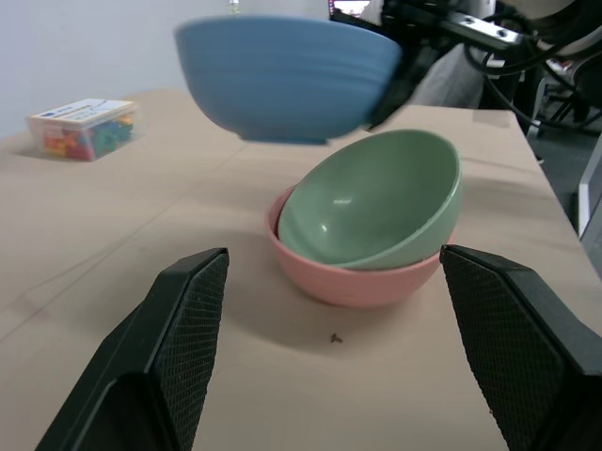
The distance from the camera to the blue bowl at (283, 79) comes out to 198 mm.
The estimated depth of point (255, 92) from the camera is 204 mm.
Of point (570, 352) and point (196, 175), the one with the larger depth is point (196, 175).
The camera is separated from point (60, 109) by 542 mm.
The picture puts point (196, 97) at a depth of 230 mm.
Seen from the camera, point (384, 330) lies at a depth of 245 mm.
